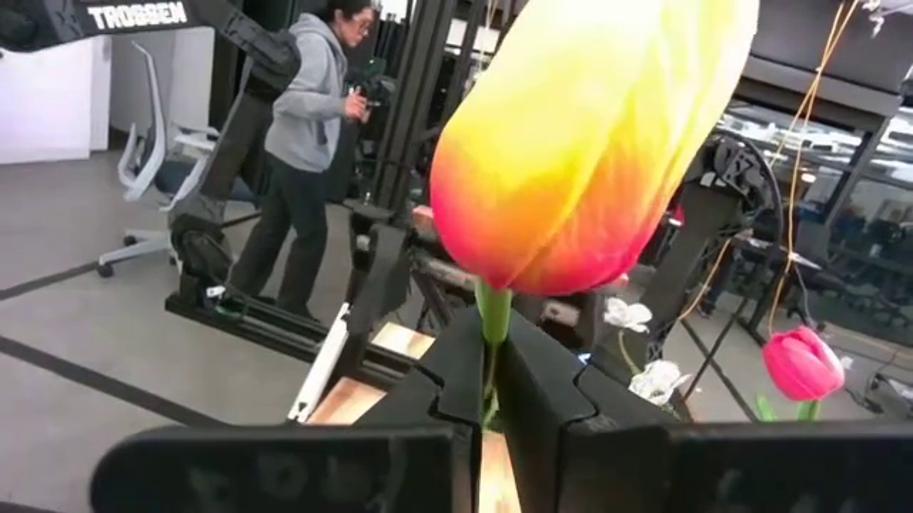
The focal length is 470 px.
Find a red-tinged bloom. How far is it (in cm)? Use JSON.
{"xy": [585, 128], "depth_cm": 7.7}
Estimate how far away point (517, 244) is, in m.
0.082
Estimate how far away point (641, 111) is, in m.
0.078
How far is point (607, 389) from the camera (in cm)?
6.6
